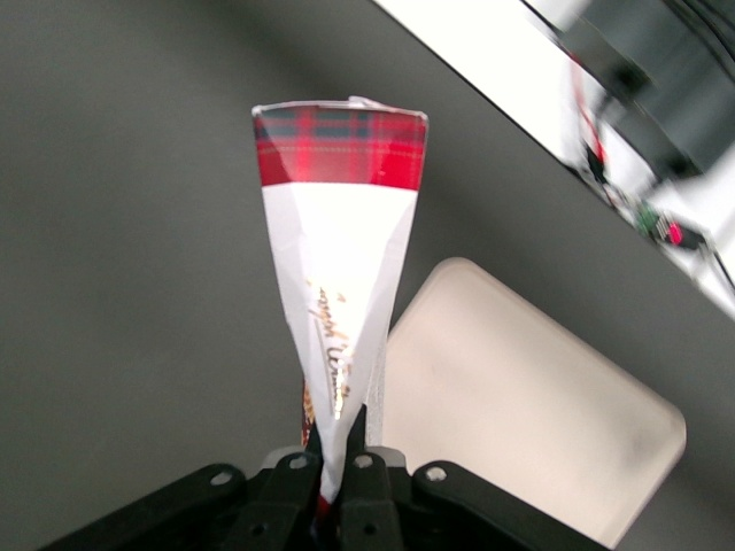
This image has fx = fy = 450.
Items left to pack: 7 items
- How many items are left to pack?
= There are 7 items left to pack.
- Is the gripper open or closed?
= Closed on an item
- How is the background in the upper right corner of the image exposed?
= The background in the upper right corner is very bright and appears overexposed.
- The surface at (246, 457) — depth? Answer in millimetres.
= 522
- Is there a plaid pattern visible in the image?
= Yes, a plaid pattern is visible.
